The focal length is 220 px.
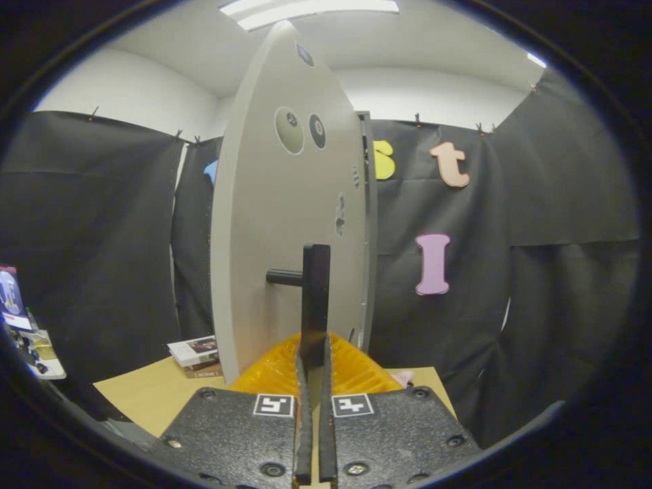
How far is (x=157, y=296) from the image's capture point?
37.49 inches

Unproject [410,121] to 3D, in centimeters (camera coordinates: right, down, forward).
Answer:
(47.0, -77.3, 98.8)

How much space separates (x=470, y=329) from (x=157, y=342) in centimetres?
168.5

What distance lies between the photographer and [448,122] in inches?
38.88

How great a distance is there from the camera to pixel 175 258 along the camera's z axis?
1093 mm

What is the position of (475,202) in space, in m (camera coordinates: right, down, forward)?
(0.733, -0.244, 0.901)

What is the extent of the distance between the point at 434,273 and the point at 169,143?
1.740 metres

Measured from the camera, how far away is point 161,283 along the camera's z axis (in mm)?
999

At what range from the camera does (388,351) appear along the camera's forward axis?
3.117 feet

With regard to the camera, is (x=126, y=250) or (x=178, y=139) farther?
(x=178, y=139)

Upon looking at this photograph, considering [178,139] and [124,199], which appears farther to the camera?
[178,139]

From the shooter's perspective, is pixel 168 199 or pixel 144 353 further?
pixel 168 199

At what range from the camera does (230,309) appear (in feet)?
0.324

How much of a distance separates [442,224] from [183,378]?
1.319 meters

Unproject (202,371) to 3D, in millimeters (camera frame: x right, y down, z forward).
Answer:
(-454, 539, 611)

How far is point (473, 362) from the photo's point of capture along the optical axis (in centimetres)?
84.4

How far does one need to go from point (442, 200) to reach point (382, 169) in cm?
33.5

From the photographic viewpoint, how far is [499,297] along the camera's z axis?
842mm

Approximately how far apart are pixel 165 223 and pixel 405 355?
5.074 feet

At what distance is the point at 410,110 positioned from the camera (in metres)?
1.058

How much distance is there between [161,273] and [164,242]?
21.0 cm
